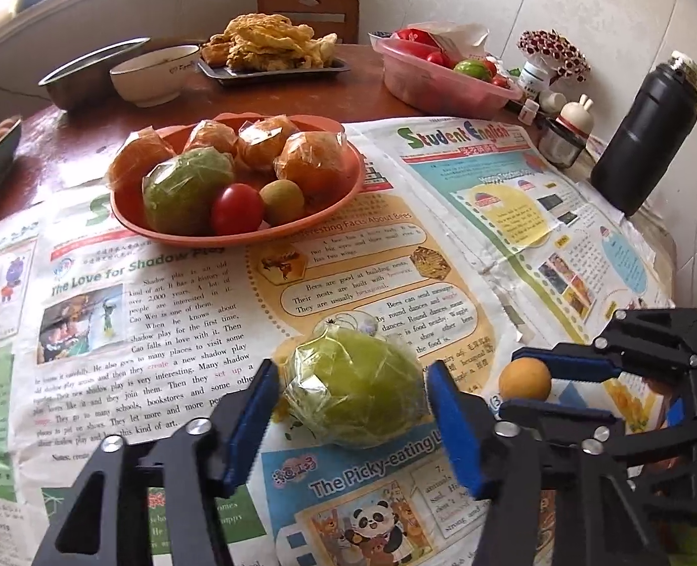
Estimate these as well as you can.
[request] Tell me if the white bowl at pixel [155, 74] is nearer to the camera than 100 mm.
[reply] No
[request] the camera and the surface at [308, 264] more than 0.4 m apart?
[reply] No
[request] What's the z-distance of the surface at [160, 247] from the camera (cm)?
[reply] About 15.1 cm.
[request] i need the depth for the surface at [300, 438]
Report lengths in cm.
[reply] Maybe 11.1 cm.
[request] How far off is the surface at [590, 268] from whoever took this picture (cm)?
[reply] 22.0 cm.
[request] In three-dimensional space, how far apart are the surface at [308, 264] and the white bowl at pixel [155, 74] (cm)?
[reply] Straight line: 28.9 cm.
